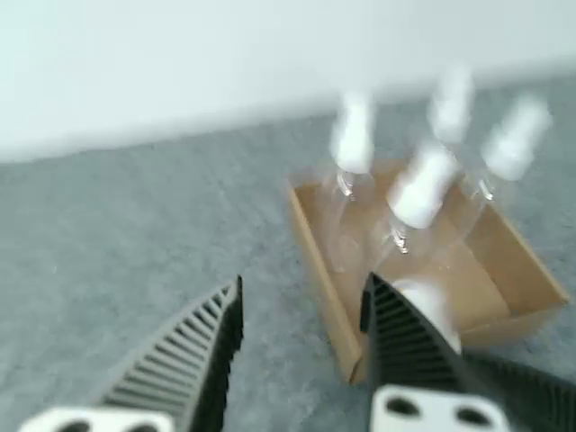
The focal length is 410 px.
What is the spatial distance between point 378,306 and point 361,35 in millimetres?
404

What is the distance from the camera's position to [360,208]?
0.357m

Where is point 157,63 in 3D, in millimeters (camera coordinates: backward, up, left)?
(-411, 158, 131)

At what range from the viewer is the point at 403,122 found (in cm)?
45.2

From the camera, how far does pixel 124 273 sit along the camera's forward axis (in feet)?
1.077

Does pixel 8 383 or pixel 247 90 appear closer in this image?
pixel 8 383

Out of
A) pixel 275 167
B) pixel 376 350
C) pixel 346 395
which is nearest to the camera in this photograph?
pixel 376 350

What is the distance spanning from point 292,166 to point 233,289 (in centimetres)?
28.7

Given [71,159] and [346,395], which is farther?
[71,159]

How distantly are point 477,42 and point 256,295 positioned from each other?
394 mm

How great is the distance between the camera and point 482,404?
72 millimetres

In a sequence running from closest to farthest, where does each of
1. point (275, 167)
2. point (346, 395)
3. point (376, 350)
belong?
point (376, 350) → point (346, 395) → point (275, 167)

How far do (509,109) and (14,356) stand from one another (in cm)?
51.3

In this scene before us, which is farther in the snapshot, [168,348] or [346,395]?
[346,395]

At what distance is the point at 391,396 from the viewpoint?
7.3 centimetres

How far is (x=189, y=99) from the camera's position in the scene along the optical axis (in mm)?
445

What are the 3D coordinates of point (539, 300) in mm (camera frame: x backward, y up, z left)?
(-274, -53, -169)

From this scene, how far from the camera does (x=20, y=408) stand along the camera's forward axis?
27.3 cm

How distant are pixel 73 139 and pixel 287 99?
23.8 centimetres

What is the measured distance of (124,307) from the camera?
31.1cm

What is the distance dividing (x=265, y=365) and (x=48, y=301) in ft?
0.588

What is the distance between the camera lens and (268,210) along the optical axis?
364mm

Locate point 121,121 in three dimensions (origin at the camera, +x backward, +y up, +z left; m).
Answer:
(-0.442, 0.107, 0.180)
